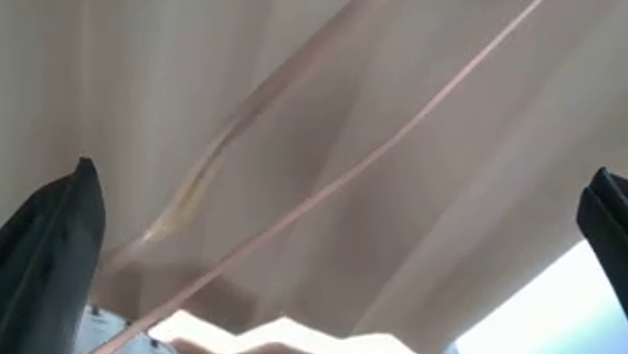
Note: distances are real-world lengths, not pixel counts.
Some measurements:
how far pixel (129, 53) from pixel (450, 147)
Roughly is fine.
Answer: ~15 inches
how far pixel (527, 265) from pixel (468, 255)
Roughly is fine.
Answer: ~3 inches
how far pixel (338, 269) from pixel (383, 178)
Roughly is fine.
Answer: ~9 inches
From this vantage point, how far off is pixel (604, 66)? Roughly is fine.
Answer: ~27 inches
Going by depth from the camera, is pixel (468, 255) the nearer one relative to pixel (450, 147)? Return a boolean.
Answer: false
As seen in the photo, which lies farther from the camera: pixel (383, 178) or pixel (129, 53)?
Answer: pixel (383, 178)
